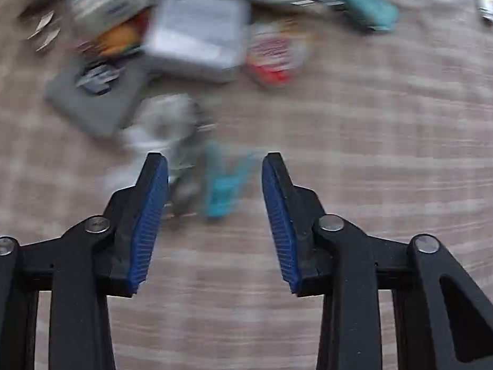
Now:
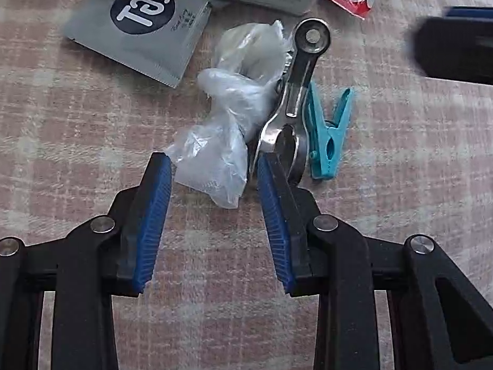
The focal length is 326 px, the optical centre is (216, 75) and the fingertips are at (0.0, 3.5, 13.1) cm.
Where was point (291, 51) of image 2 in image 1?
[188, 119]
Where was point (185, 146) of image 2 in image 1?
[119, 179]
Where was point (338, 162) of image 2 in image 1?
[228, 207]
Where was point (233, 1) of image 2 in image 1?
[164, 72]
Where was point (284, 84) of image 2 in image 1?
[184, 143]
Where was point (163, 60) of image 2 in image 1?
[108, 116]
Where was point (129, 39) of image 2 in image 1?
[88, 99]
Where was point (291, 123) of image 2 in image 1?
[188, 172]
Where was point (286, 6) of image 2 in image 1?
[207, 77]
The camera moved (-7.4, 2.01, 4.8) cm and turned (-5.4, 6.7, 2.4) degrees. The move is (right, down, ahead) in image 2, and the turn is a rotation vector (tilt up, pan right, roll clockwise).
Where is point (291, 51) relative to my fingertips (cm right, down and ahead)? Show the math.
In image 1: (188, 119)
Lens distortion: small
With the camera's turn undone = (188, 119) rotated by (5.4, -6.7, -2.4) degrees = (151, 90)
Parallax in x = 151 - 291 = -140 px
Pixels from centre = 151 - 216 = -65 px
Depth = (focal length * move right - pixels from centre * move ahead) / parallax = (326 * (-7.4) - (-65) * 4.8) / (-140) = (-2412.4 - (-312)) / (-140) = -2100.4 / (-140) = 15.0 cm
Right of the camera = (x - centre x) * depth / focal length = (291 - 216) * 15.0 / 326 = 3.5 cm
Down from the camera = (y - centre y) * depth / focal length = (51 - 75) * 15.0 / 326 = -1.1 cm
Offset = (right, down, depth) - fingertips = (3.5, -1.1, 15.0) - (0.0, 3.5, 13.1) = (3.5, -4.6, 1.9) cm
Would closing now pinch that exact spot? no
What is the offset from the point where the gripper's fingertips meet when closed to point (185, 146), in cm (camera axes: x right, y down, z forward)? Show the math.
In image 1: (119, 179)
Lens distortion: too large to triangulate
Estimated depth ≈ 14.0 cm
Right of the camera = (x - centre x) * depth / focal length = (185 - 216) * 14.0 / 326 = -1.3 cm
Down from the camera = (y - centre y) * depth / focal length = (146 - 75) * 14.0 / 326 = 3.0 cm
Offset = (right, down, depth) - fingertips = (-1.3, 3.0, 14.0) - (0.0, 3.5, 13.1) = (-1.3, -0.5, 0.9) cm
Would closing now pinch that exact spot? maybe
